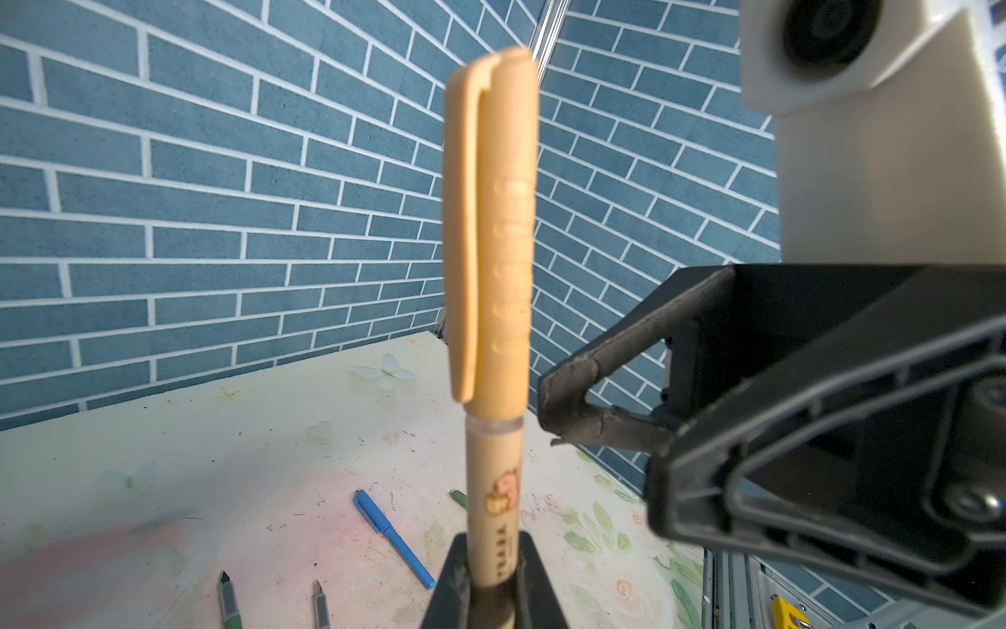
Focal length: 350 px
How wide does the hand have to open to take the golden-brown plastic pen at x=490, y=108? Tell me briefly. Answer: Something like 1.5 cm.
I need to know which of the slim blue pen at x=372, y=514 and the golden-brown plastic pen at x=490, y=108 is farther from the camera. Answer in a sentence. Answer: The slim blue pen is further.
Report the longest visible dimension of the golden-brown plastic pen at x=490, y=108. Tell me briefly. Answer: 9.5 cm end to end.
